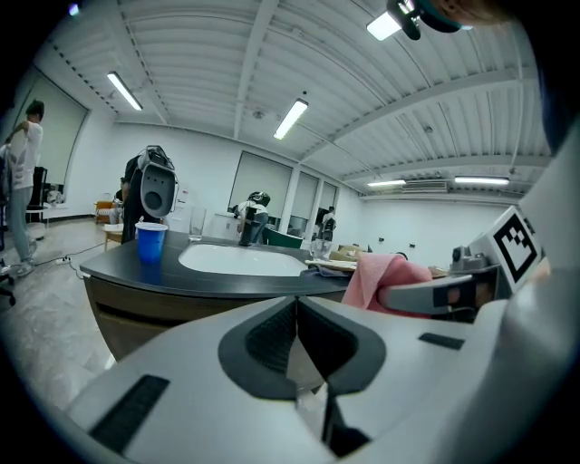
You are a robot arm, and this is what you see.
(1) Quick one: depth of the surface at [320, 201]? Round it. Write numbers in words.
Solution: fifteen feet
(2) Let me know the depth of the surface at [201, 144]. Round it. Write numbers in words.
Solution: nine feet
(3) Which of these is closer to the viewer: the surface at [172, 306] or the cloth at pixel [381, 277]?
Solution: the cloth at pixel [381, 277]
